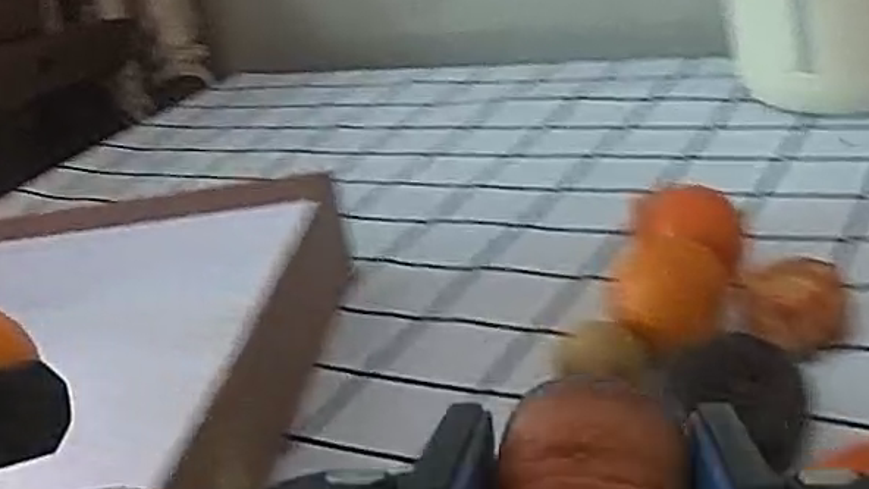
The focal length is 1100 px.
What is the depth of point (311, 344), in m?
0.378
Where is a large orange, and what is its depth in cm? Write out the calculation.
Pixel: (670, 285)
Edge pixels: (609, 283), (723, 305)
Size in the image = sqrt((723 - 609)^2 + (305 - 283)^2) = 116 px
True size ≈ 3.6 cm
Distance = focal length * true size / size in the image = 1100 * 3.6 / 116 = 34.1 cm
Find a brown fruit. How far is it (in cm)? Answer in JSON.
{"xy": [587, 470], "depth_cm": 11.8}
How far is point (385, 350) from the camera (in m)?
0.383
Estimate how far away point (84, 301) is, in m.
0.437
